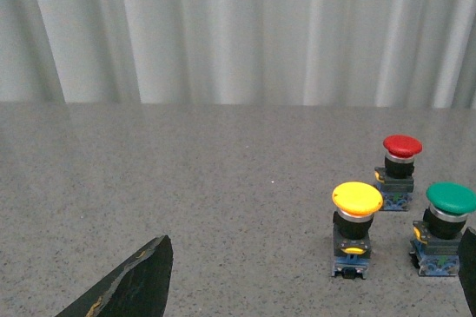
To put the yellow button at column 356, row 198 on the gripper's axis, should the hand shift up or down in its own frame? down
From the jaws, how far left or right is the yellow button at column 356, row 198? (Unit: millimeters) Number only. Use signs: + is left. -52
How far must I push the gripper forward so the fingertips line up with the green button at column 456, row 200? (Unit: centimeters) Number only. 13.9
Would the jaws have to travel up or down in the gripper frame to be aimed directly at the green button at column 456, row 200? down
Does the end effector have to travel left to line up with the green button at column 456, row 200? no
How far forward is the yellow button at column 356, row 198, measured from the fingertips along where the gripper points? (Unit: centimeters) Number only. 14.3
